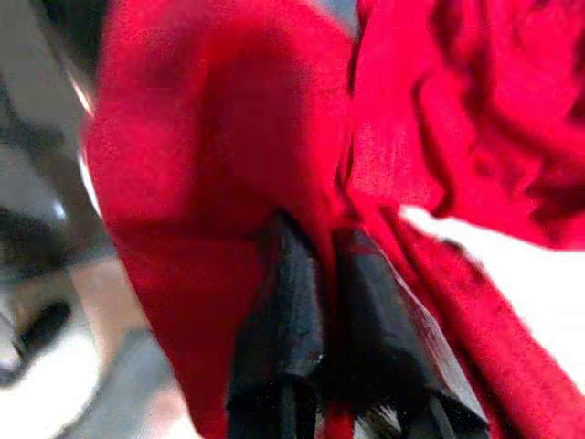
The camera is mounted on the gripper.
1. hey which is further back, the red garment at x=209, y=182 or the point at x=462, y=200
the point at x=462, y=200
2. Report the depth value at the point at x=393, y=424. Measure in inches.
roughly 2.4 in
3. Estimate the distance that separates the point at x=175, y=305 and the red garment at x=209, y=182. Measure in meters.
roughly 0.034 m
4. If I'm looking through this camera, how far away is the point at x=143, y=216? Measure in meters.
roughly 0.104 m
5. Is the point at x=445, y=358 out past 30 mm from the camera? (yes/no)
yes
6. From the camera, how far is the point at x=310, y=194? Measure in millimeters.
roughly 80 mm
